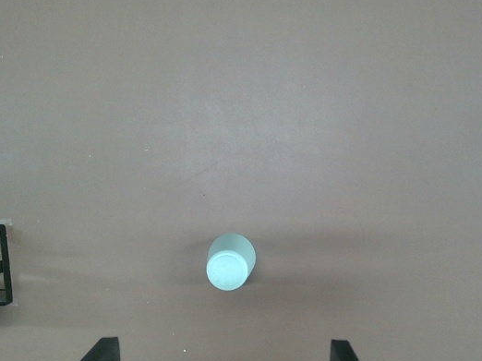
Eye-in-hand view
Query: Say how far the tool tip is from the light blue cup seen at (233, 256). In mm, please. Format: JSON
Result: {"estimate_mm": 310}
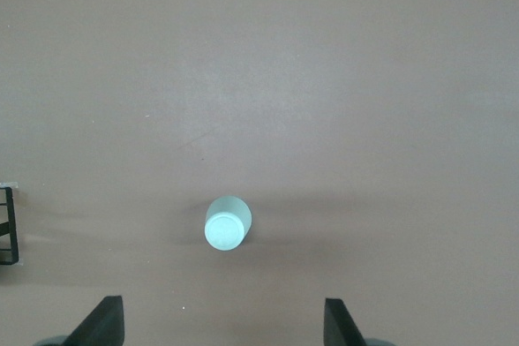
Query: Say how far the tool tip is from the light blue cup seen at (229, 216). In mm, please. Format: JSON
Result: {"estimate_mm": 312}
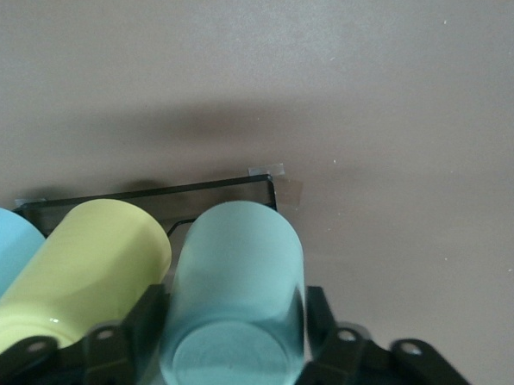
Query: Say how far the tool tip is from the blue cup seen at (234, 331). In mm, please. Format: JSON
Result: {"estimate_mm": 49}
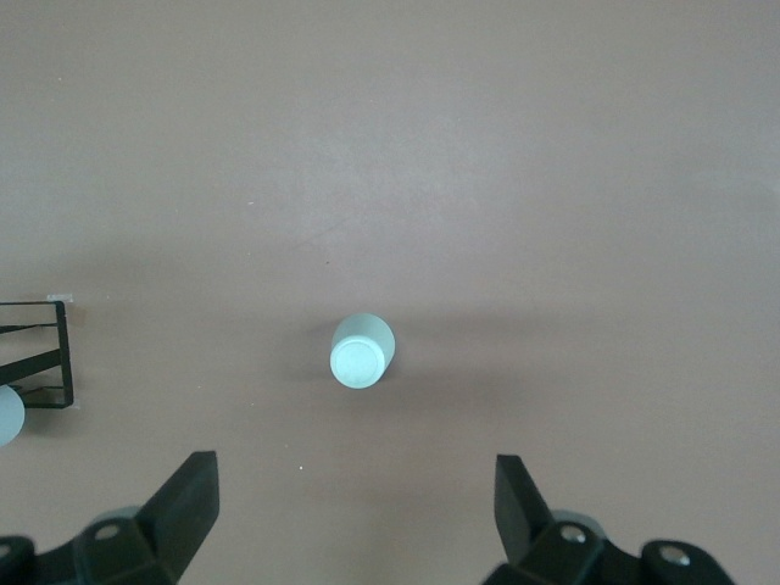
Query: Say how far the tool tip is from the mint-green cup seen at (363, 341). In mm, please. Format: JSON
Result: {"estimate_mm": 315}
